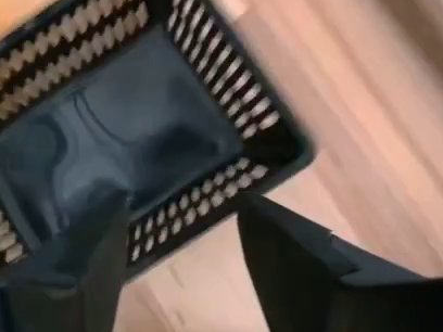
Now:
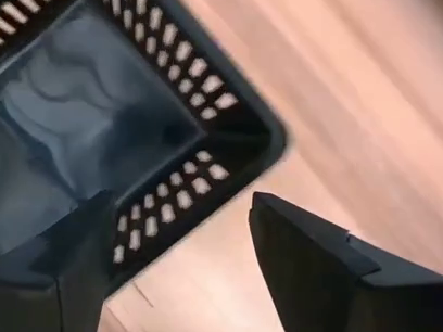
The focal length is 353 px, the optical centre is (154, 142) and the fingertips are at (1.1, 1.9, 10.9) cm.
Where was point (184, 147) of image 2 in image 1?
[224, 156]
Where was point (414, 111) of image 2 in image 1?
[409, 147]
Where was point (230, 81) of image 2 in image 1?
[278, 105]
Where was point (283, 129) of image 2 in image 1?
[312, 142]
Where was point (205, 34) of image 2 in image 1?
[262, 66]
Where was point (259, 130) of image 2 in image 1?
[292, 145]
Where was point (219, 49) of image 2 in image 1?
[273, 81]
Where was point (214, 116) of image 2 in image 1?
[253, 135]
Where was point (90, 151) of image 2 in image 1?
[145, 151]
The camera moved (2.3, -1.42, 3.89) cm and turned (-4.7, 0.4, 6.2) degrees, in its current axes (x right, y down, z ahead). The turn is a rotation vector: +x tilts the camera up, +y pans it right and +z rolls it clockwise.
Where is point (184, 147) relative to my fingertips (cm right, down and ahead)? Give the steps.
Match in image 1: (224, 156)
Lens distortion: small
Without the rotation = (224, 156) rotated by (4.7, -0.4, -6.2) degrees = (221, 120)
Shift in x = 221 - 184 = 37 px
Pixels from centre = 221 - 154 = 67 px
Depth = (focal length * move right - pixels from centre * move ahead) / shift = (353 * 2.3 - 67 * 3.89) / 37 = (811.9 - 260.63) / 37 = 551.27 / 37 = 14.9 cm
Right of the camera = (x - centre x) * depth / focal length = (184 - 154) * 14.9 / 353 = 1.3 cm
Down from the camera = (y - centre y) * depth / focal length = (147 - 142) * 14.9 / 353 = 0.2 cm
Offset = (right, down, depth) - fingertips = (1.3, 0.2, 14.9) - (1.1, 1.9, 10.9) = (0.2, -1.7, 4.0) cm
If I closed now, would that point be between the fingertips? no
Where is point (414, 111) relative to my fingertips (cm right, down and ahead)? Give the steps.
Match in image 1: (409, 147)
Lens distortion: small
Without the rotation = (409, 147) rotated by (4.7, -0.4, -6.2) degrees = (404, 91)
Shift in y = 91 - 111 = -20 px
Pixels from centre = 91 - 142 = -51 px
Depth = (focal length * move down - pixels from centre * move ahead) / shift = (353 * (-1.42) - (-51) * 3.89) / (-20) = (-501.26 - (-198.39)) / (-20) = -302.87 / (-20) = 15.1 cm
Right of the camera = (x - centre x) * depth / focal length = (414 - 154) * 15.1 / 353 = 11.1 cm
Down from the camera = (y - centre y) * depth / focal length = (111 - 142) * 15.1 / 353 = -1.3 cm
Offset = (right, down, depth) - fingertips = (11.1, -1.3, 15.1) - (1.1, 1.9, 10.9) = (10.0, -3.2, 4.2) cm
If I closed now, would that point be between the fingertips? no
